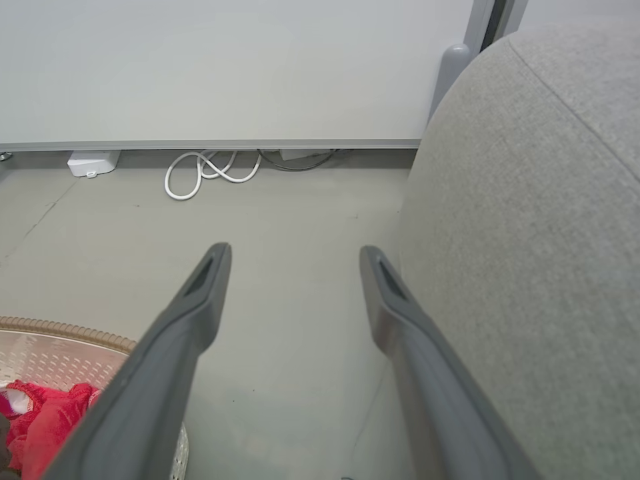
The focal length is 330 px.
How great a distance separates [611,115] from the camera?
0.484 ft

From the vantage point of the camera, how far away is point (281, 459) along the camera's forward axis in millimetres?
343

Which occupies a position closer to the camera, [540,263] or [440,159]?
[540,263]

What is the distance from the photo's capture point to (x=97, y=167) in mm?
675

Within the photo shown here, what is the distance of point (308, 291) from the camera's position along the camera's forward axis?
19.18 inches

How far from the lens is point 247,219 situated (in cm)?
58.9

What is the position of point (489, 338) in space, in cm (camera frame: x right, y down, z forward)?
(8.0, 4.7, 16.0)

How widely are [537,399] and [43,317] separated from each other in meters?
0.59

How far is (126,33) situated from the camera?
1.585 feet

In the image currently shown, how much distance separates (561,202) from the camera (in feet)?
0.47

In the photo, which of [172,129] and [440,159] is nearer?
[440,159]

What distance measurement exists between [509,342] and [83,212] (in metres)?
0.72

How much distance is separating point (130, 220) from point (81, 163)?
0.22 metres

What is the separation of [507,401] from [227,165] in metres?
0.65

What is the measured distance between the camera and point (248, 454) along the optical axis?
34.5 centimetres

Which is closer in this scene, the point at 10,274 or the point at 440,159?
the point at 440,159

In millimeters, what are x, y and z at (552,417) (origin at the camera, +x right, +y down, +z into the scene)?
(81, 62, 116)
